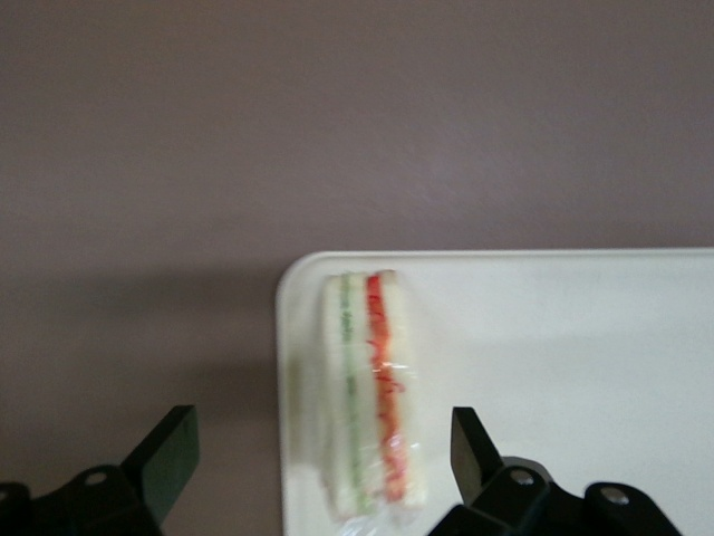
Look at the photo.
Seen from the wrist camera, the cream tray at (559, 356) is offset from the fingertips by 15.9 cm to the right.
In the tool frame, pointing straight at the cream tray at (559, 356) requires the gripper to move down.
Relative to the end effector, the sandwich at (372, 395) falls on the right.
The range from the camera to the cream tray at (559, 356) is 31.5 cm.
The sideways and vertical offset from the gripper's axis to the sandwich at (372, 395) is 1.9 cm to the right and 2.3 cm down.
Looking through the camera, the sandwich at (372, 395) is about 22.9 cm away.
